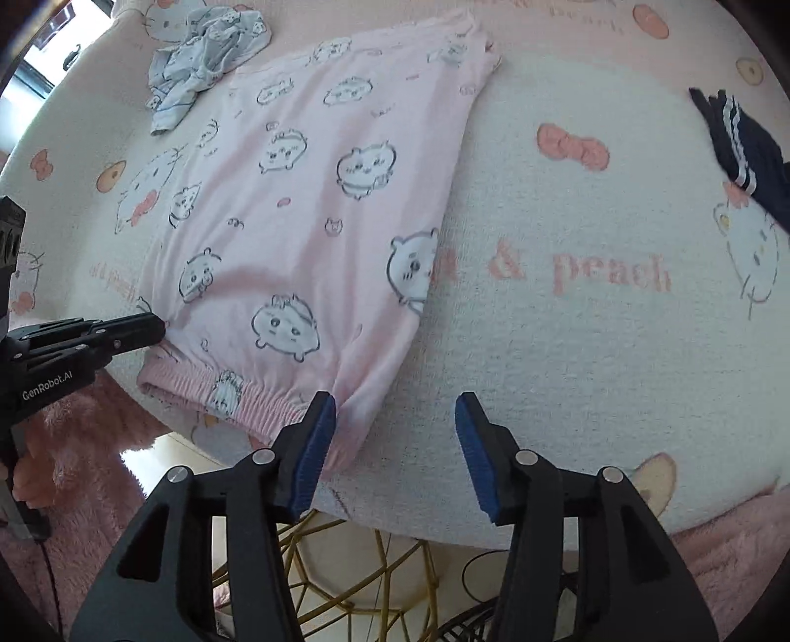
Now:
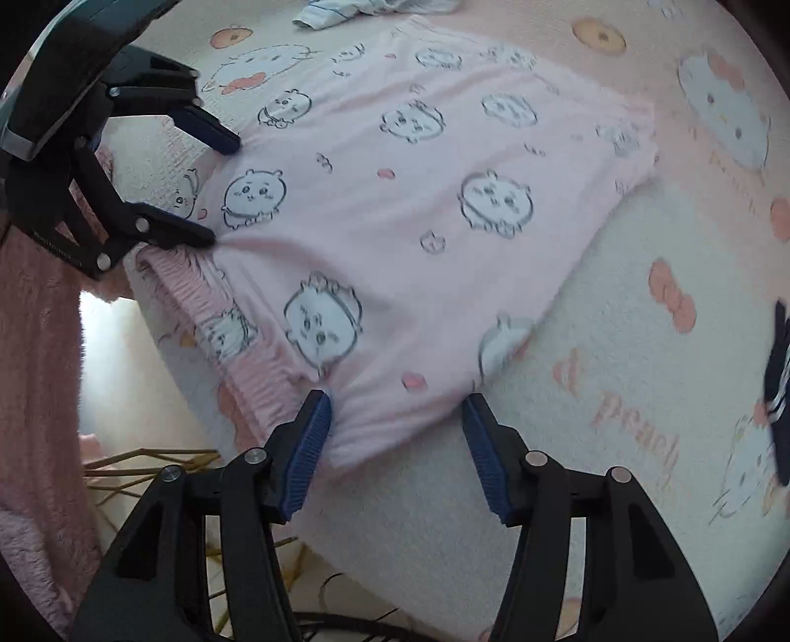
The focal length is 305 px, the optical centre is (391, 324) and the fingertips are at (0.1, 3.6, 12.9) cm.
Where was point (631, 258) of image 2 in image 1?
[513, 138]
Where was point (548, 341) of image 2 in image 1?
[472, 249]
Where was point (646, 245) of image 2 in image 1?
[523, 119]
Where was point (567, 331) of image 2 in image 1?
[485, 231]
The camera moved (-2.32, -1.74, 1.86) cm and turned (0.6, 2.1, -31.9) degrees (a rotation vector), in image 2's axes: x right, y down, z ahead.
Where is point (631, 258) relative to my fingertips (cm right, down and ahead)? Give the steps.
Same point in image 1: (513, 138)
Lens distortion: too large to triangulate
Depth by eye ≈ 13.0 cm
Right of the camera ≈ 13.7 cm
Down from the camera ≈ -3.8 cm
Offset = (right, down, depth) - fingertips = (13.7, -3.8, 13.0) - (0.1, 3.6, 12.9) = (13.6, -7.4, 0.1) cm
Between the fingers? no
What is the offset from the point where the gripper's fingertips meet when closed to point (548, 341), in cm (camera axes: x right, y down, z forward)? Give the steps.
Same point in image 1: (472, 249)
Lens distortion: too large to triangulate
Depth by eye ≈ 12.2 cm
Right of the camera ≈ 7.0 cm
Down from the camera ≈ 0.8 cm
Offset = (right, down, depth) - fingertips = (7.0, 0.8, 12.2) - (0.1, 3.6, 12.9) = (6.9, -2.8, -0.7) cm
Between the fingers? no
